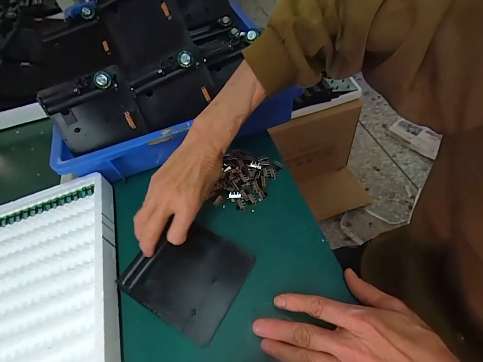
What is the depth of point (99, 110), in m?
0.371
